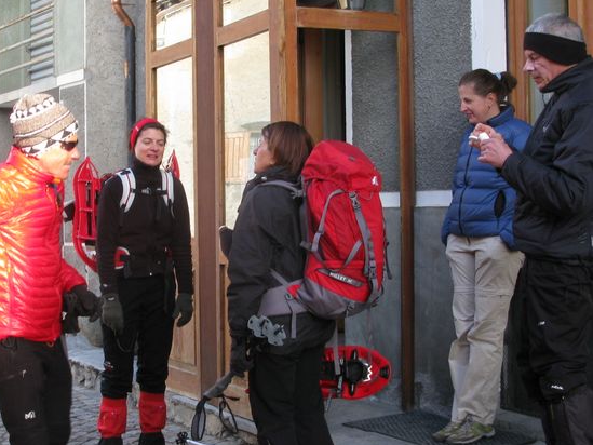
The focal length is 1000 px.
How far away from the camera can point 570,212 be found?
3.98 m

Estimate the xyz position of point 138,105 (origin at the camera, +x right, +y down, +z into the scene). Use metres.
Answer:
(-1.60, -1.19, 10.13)

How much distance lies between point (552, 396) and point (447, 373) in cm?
216

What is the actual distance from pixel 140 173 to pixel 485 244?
1923 mm

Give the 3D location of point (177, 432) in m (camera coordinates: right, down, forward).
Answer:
(-0.80, 1.41, 6.67)

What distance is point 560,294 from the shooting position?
409 centimetres

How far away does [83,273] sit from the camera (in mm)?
9955

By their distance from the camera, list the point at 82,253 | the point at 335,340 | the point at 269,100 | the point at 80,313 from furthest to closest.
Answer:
the point at 82,253
the point at 269,100
the point at 335,340
the point at 80,313

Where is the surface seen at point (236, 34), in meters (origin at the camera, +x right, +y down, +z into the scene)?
(-0.40, -1.23, 6.57)

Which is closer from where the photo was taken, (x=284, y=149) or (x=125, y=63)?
(x=284, y=149)

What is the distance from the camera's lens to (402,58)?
650cm

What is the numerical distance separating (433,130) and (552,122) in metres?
2.20

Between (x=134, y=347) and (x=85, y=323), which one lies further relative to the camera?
(x=85, y=323)

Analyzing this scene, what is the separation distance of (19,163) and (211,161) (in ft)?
9.93

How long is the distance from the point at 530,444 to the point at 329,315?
72.1 inches

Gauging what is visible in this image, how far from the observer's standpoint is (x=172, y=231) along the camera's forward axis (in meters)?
5.68

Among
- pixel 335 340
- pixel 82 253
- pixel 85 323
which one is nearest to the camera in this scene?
pixel 335 340

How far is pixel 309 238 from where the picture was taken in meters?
4.40

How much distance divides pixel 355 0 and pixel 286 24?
0.69 m

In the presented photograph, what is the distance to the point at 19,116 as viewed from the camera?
400cm

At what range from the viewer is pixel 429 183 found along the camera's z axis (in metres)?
6.38

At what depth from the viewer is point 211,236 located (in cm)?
699
